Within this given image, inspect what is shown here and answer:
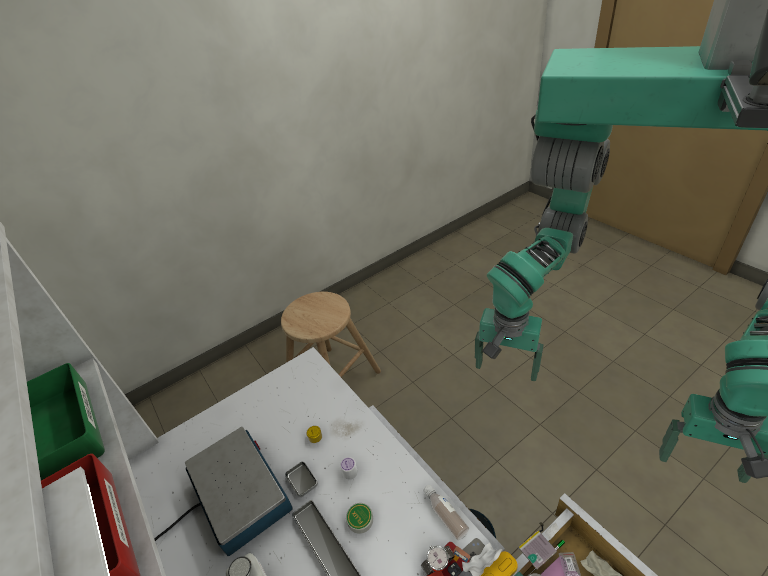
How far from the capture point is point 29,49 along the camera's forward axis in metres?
1.428

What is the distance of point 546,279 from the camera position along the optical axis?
2.613 metres

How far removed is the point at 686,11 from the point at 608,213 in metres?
1.129

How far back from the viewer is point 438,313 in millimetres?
2494

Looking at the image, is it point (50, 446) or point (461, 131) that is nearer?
point (50, 446)

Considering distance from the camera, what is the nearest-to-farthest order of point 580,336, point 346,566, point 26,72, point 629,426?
point 346,566 < point 26,72 < point 629,426 < point 580,336

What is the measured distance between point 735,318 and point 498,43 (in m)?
1.881

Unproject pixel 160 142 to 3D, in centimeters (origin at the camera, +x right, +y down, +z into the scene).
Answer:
(-86.0, -56.0, 177.1)

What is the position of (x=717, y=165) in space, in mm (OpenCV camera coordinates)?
(1656, -608, 2285)

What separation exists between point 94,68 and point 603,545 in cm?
198.1

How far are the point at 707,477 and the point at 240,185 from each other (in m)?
2.180

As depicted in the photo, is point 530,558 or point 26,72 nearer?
point 530,558

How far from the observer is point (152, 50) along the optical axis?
161.9 cm

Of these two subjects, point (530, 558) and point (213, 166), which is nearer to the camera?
point (530, 558)

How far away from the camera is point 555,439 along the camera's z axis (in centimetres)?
185.7

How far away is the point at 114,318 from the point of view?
1.984m

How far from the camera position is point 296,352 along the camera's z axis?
7.820ft

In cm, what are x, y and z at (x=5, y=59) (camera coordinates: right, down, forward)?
(-115.6, -69.8, 140.6)

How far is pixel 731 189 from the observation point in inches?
89.90

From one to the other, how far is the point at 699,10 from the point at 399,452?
2.352 metres

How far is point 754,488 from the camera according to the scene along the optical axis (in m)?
1.633

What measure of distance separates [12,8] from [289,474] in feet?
5.139

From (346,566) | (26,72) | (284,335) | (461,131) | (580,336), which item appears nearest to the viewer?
(346,566)
